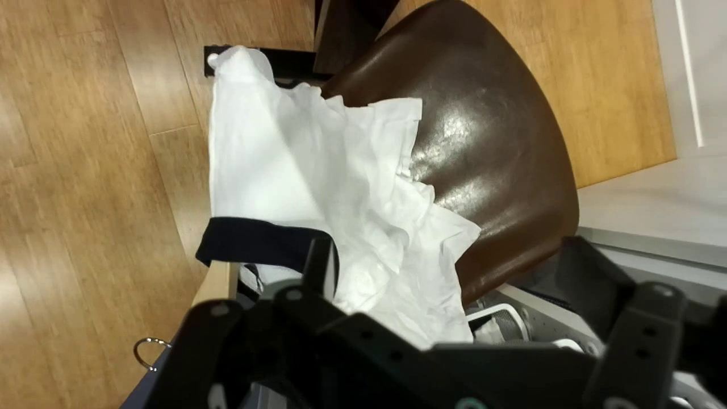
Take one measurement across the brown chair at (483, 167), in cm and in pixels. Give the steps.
True span ≈ 53.8 cm
Edges: (391, 29), (545, 259)
Span in the image = √((545 − 391)² + (259 − 29)²) = 277 px
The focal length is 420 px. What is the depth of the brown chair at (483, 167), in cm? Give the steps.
Distance from the camera = focal length × true span ÷ span in the image = 420 × 53.8 ÷ 277 = 81.6 cm
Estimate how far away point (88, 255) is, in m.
1.111
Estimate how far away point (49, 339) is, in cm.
110.5
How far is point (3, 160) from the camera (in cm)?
106.0
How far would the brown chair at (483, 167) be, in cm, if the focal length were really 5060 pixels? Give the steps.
Distance from the camera = focal length × true span ÷ span in the image = 5060 × 53.8 ÷ 277 = 982.8 cm
